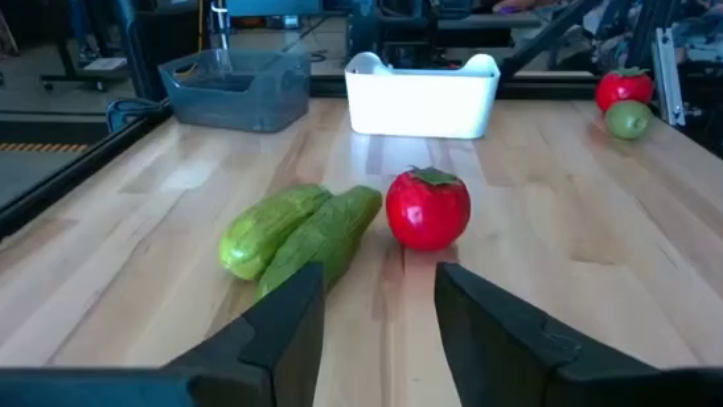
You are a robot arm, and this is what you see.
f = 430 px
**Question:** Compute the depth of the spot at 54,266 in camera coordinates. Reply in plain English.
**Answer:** Estimated at 0.341 m.

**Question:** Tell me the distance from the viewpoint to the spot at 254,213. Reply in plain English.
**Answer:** Somewhere near 0.327 m.

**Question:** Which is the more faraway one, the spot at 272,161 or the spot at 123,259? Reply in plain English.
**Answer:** The spot at 272,161 is further.

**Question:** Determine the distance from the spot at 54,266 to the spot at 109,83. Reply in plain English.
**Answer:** Close to 4.403 m.

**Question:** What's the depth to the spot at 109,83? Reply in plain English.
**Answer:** Close to 3.979 m.

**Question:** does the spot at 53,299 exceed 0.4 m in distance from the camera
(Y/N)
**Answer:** N.

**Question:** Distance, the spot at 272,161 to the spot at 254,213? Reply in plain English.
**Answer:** Roughly 0.196 m in a straight line.

